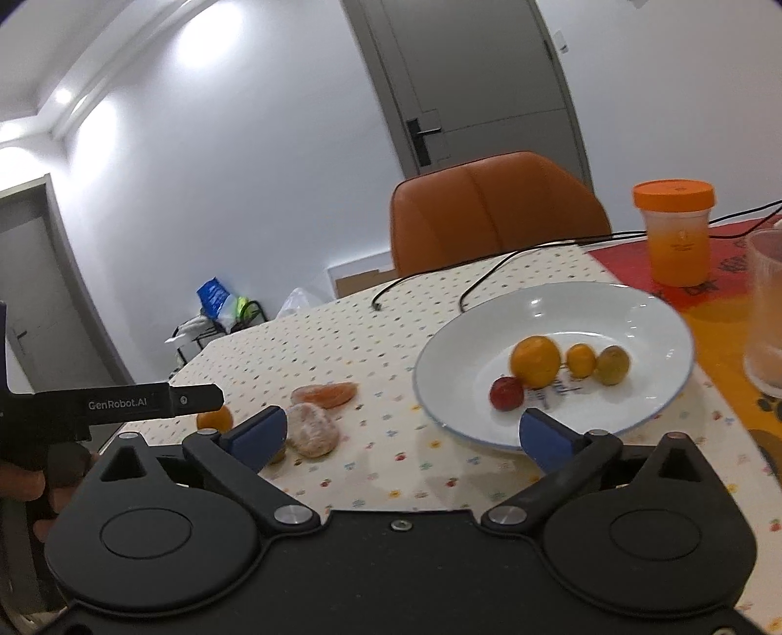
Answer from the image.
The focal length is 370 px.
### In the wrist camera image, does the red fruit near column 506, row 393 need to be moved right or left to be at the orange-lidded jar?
right

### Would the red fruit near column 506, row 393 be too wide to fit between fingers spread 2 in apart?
no

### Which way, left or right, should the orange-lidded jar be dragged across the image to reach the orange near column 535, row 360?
left

